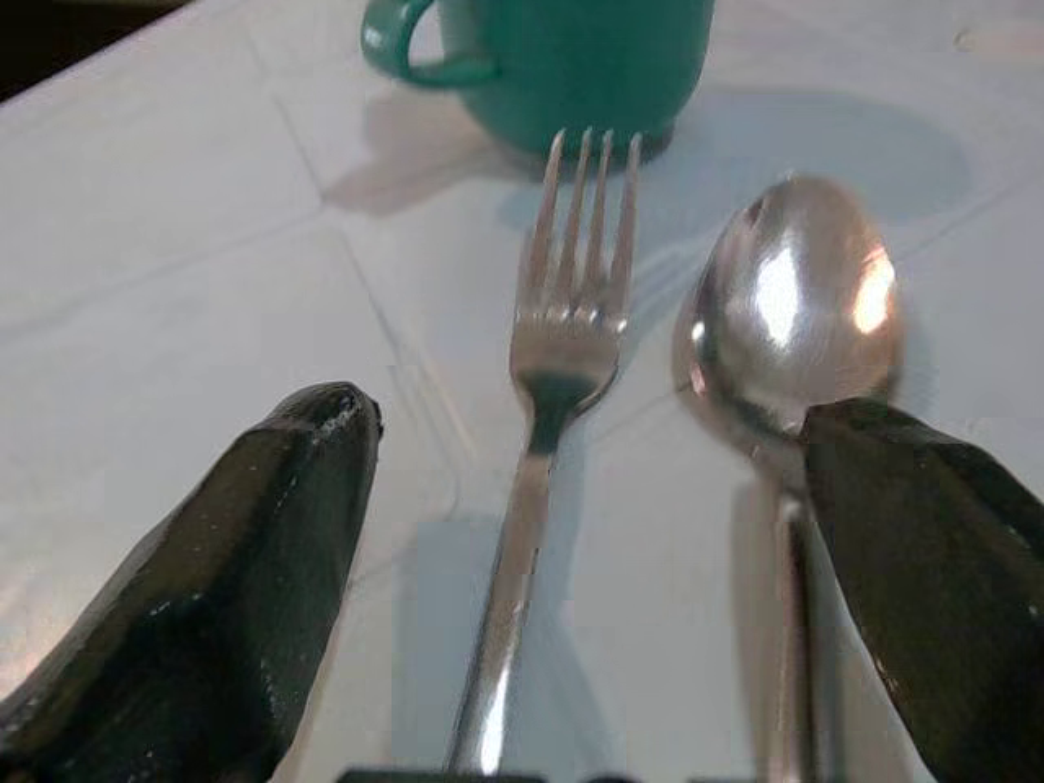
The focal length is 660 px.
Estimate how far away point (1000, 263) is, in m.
0.15
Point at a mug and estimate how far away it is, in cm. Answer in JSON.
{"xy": [539, 69], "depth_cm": 16.3}
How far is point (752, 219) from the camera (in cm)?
13.7
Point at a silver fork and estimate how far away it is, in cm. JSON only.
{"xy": [571, 322], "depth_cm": 13.6}
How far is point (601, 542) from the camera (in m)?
0.11
